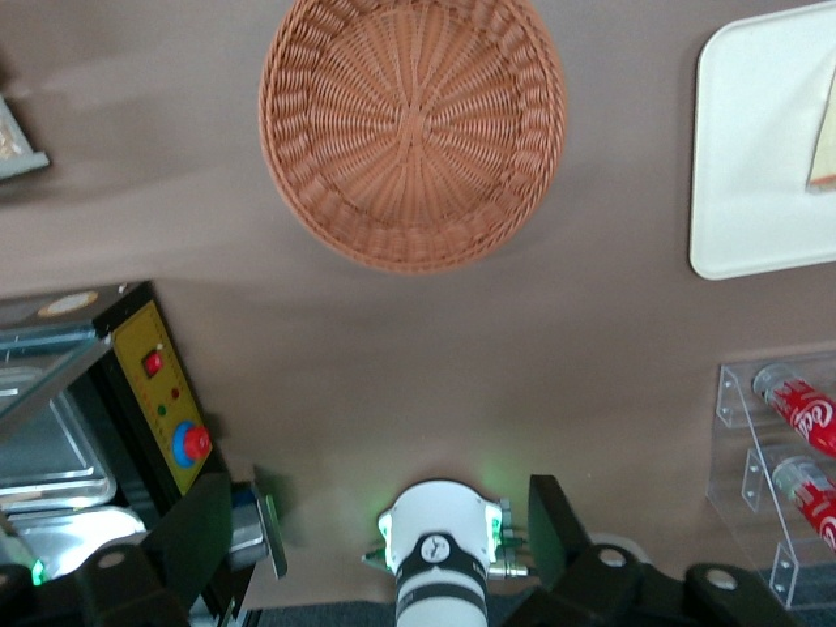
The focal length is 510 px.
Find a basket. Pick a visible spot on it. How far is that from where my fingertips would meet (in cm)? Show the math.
Where the fingertips would meet: pixel (383, 482), depth ~ 16.3 cm
Basket: pixel (413, 114), depth ~ 51.6 cm
Ahead = object depth - fingertip depth = 51.6 - 16.3 = 35.3 cm
Right of the fingertips ~ 0.4 cm
Down from the fingertips ~ -26.3 cm
Distance = sqrt(ahead**2 + right**2 + down**2) = sqrt(35.3**2 + 0.4**2 + (-26.3)**2) = 44.0 cm
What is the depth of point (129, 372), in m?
0.56
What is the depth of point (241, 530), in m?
0.70
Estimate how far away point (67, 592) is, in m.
0.10
